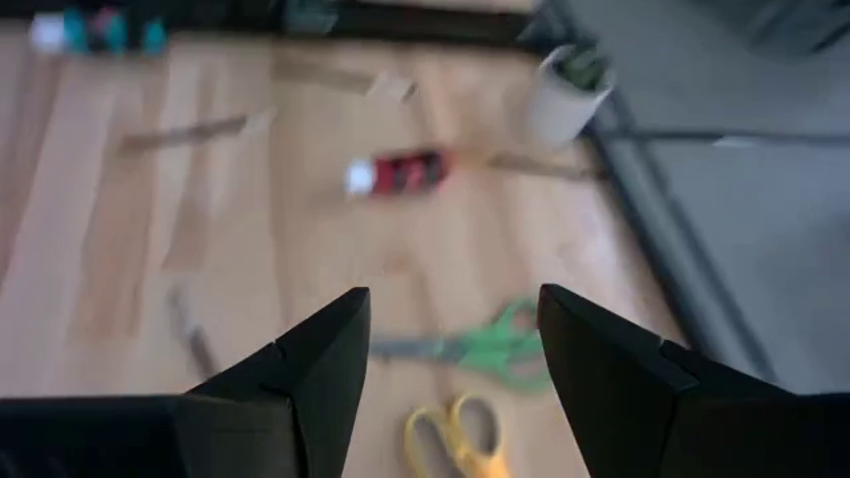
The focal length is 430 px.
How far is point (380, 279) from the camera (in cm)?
36.8
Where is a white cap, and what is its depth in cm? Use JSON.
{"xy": [361, 178], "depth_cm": 38.5}
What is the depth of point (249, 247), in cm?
35.5
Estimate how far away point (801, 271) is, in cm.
174.2
